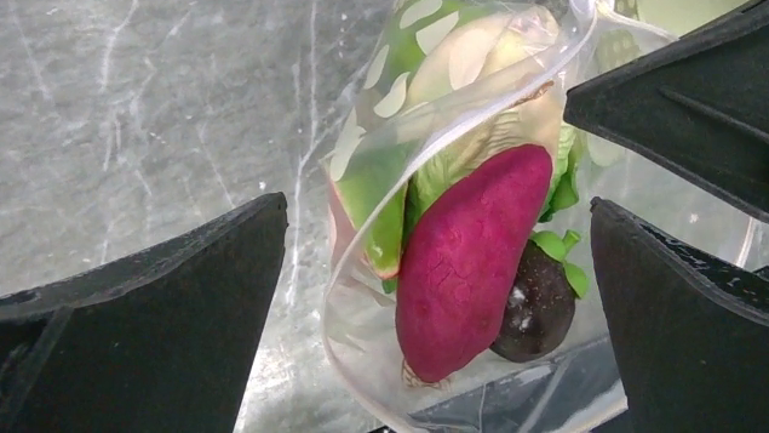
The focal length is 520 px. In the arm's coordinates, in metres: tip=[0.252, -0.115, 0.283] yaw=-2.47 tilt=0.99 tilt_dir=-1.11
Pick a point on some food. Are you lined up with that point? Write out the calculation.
Food: at (472, 229)
Spot straight below the gripper: (393, 198)
Error right in the picture ~ 0.033 m
Error up in the picture ~ -0.013 m
Picture right, in the arm's axes = (cos(yaw), sin(yaw)) = (cos(-2.47), sin(-2.47)) = (-0.783, -0.622)
Picture up, in the arm's axes = (-sin(yaw), cos(yaw)) = (0.622, -0.783)
Move = error right * picture right + error up * picture up = 0.033 * (-0.783, -0.622) + (-0.013) * (0.622, -0.783) = (-0.034, -0.010) m
Goal = tip + move = (0.252, -0.115) + (-0.034, -0.010) = (0.218, -0.125) m
Distance to move = sqrt((-0.034)**2 + (-0.010)**2) = 0.035 m
Lined up (within 0.02 m)? 0.035 >= 0.02, so no
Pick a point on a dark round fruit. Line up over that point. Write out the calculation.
Dark round fruit: at (540, 305)
Spot straight below the gripper: (393, 198)
Error right in the picture ~ 0.074 m
Error up in the picture ~ -0.050 m
Picture right, in the arm's axes = (cos(yaw), sin(yaw)) = (cos(-2.47), sin(-2.47)) = (-0.783, -0.622)
Picture up, in the arm's axes = (-sin(yaw), cos(yaw)) = (0.622, -0.783)
Move = error right * picture right + error up * picture up = 0.074 * (-0.783, -0.622) + (-0.050) * (0.622, -0.783) = (-0.089, -0.007) m
Goal = tip + move = (0.252, -0.115) + (-0.089, -0.007) = (0.163, -0.122) m
Distance to move = sqrt((-0.089)**2 + (-0.007)**2) = 0.089 m
Lined up before moving (within 0.02 m)? 0.089 >= 0.02, so no
